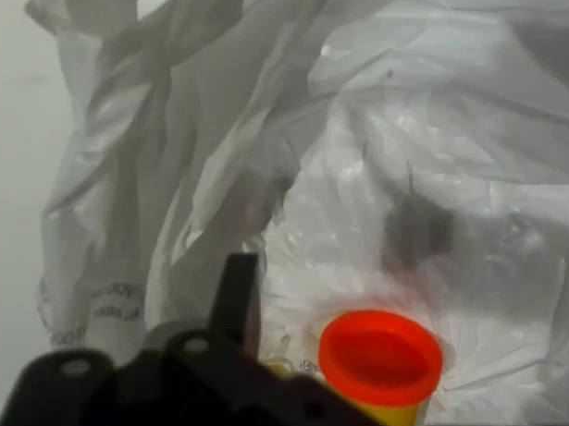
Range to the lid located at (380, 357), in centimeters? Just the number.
28.2
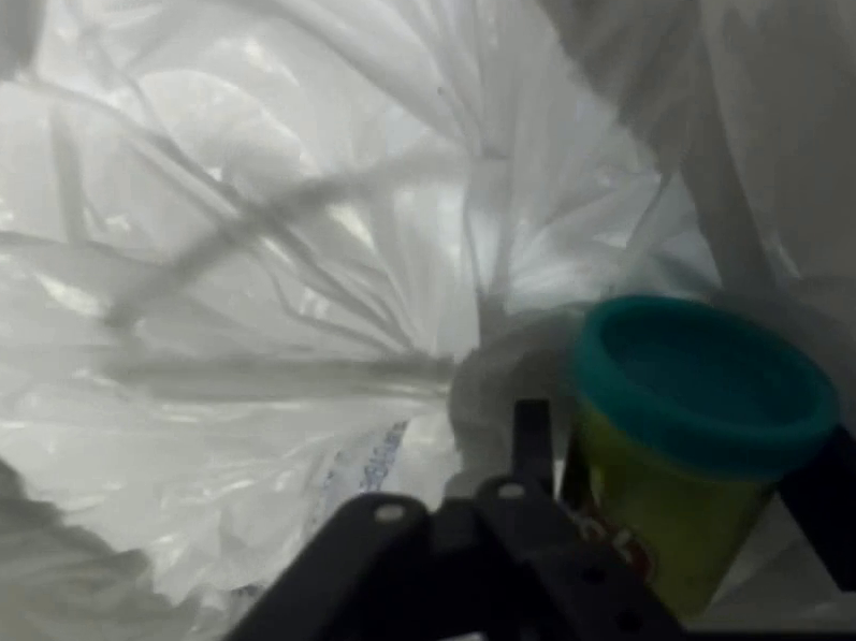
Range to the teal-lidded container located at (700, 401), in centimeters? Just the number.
15.0
